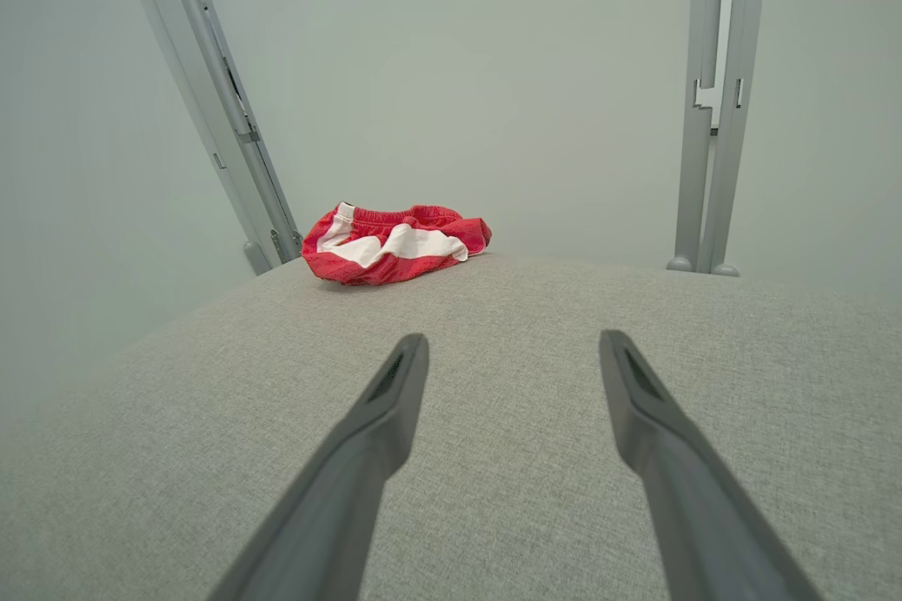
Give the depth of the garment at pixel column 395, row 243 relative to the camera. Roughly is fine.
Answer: 18 in
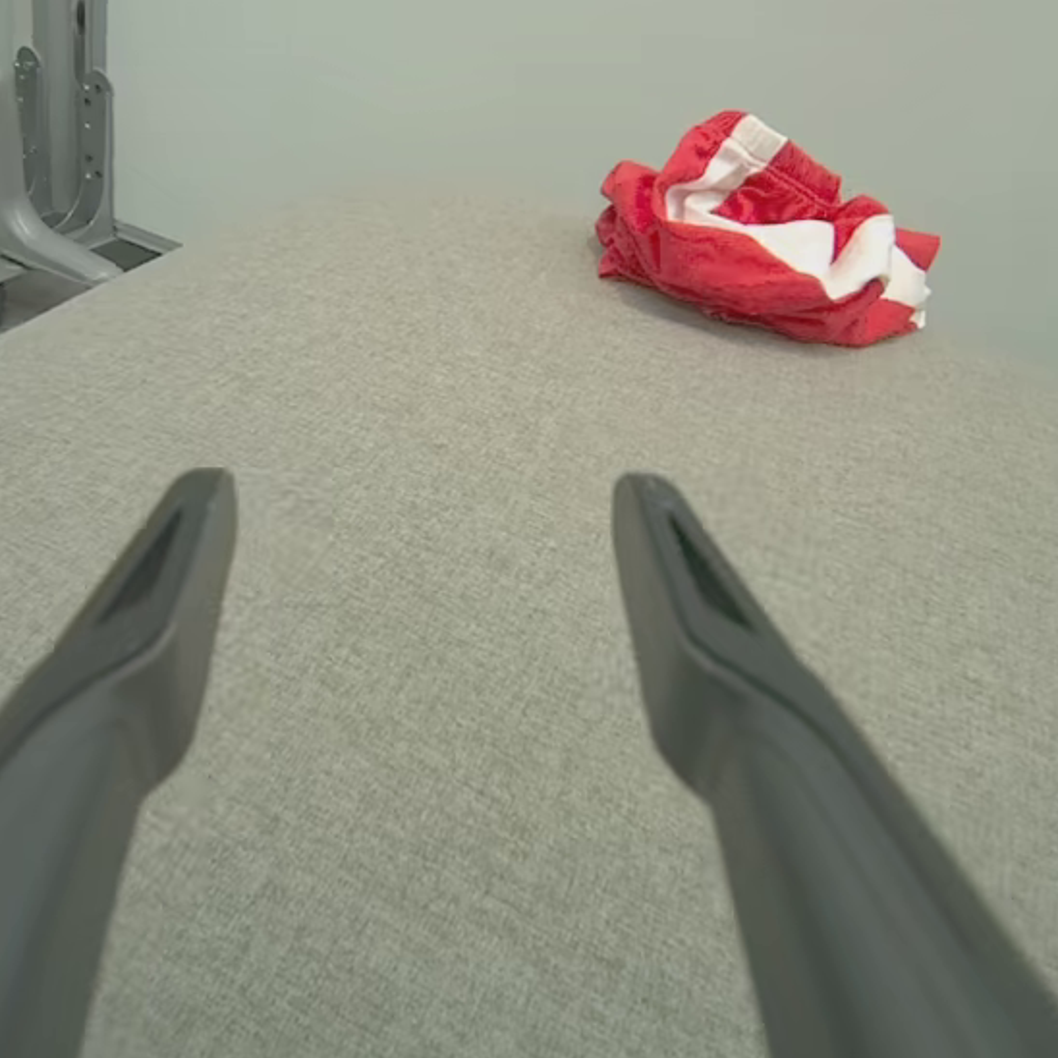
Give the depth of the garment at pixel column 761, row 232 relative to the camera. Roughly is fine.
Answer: 16 in
